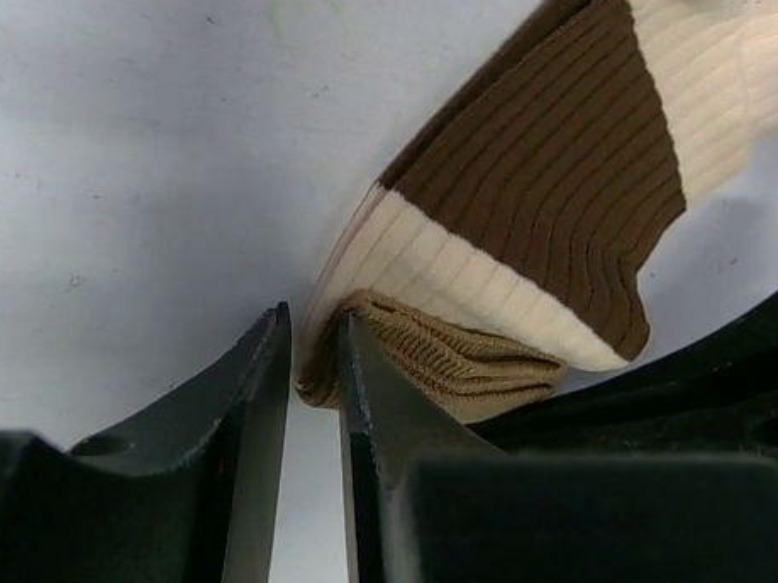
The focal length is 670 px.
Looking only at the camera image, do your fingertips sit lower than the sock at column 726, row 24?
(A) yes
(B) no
(A) yes
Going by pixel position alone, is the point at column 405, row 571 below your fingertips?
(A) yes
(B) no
(A) yes
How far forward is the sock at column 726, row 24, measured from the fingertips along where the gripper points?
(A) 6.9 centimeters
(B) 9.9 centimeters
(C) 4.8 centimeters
(A) 6.9 centimeters
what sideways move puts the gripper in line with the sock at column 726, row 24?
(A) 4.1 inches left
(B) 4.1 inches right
(B) 4.1 inches right
